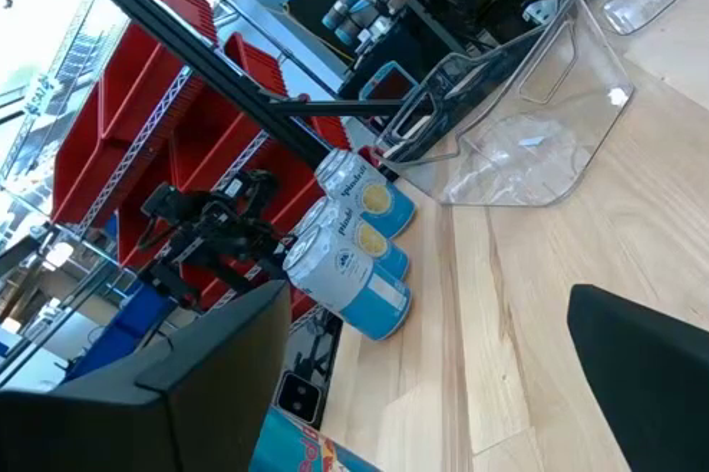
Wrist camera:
Which would a lidar pulse from the camera bounce back from later: the silver-topped soda can at (336, 273) or the blue tab can at (292, 448)?
the silver-topped soda can
If you crop this photo from the top edge downward, is the blue tab can at (292, 448) the last of the two to be cut away, compared with the silver-topped soda can at (336, 273)?
yes
